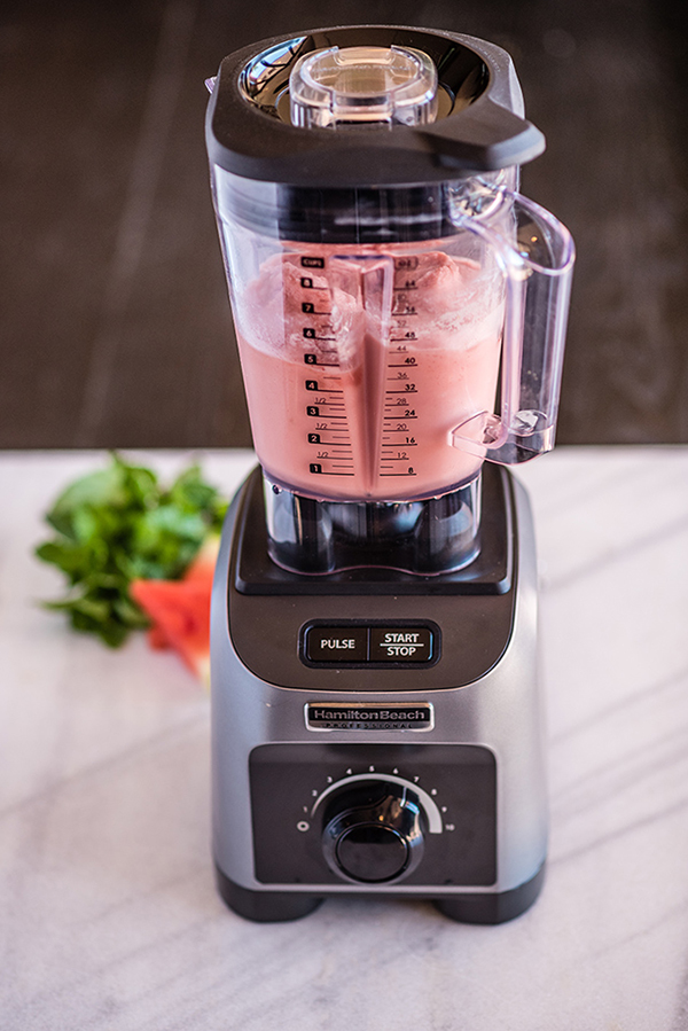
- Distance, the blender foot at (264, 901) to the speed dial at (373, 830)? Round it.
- about 9 cm
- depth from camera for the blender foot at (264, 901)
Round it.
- about 88 cm
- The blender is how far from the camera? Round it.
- about 80 cm
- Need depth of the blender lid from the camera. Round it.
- about 74 cm
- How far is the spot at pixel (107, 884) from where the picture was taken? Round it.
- about 90 cm
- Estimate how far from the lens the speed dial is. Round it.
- about 83 cm
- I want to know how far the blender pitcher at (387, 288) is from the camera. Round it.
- about 75 cm
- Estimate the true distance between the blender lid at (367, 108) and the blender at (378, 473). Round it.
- about 17 cm
